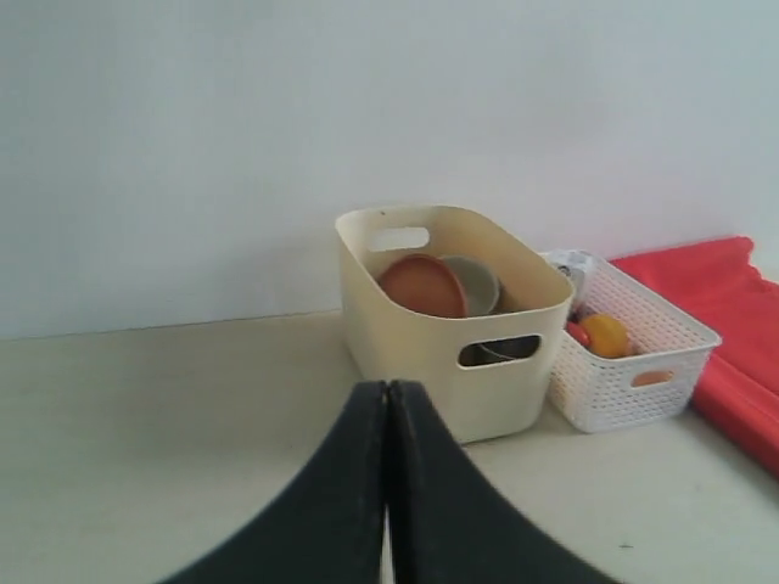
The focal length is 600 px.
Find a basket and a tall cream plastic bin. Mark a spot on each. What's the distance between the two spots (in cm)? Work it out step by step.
Basket: at (601, 394), depth ≈ 54.6 cm
Tall cream plastic bin: at (493, 400), depth ≈ 51.9 cm
Offset in the image plane ≈ 10.2 cm
Depth offset = 54.6 − 51.9 = 2.7 cm
Distance = √(offset in the image plane² + depth offset²) = √(10.2² + 2.7²) = 10.6 cm
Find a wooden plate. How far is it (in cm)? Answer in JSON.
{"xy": [418, 282], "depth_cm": 59.8}
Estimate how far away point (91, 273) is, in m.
0.645
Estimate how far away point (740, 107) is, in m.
0.787
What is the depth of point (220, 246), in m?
0.671
